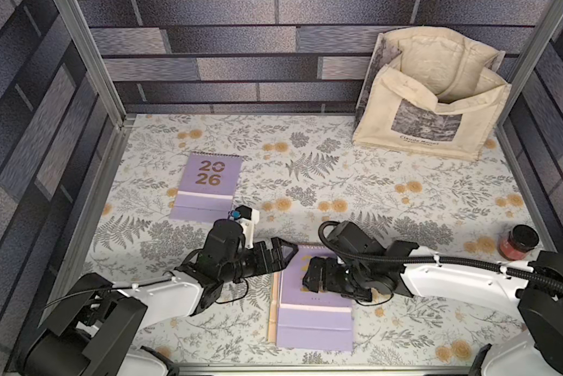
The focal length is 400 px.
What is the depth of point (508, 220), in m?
1.002
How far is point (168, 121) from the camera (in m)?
1.225
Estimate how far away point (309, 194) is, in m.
1.057
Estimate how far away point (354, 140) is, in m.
1.170
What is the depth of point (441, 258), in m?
0.567
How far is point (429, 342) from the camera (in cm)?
82.2
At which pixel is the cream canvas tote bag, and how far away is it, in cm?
(440, 92), 113.5 cm
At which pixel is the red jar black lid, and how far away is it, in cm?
(521, 239), 92.1 cm
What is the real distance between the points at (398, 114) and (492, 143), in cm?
33.7
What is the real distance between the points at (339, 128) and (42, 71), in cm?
78.7
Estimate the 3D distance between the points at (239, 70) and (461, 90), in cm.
62.8
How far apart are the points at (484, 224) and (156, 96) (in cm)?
99.7
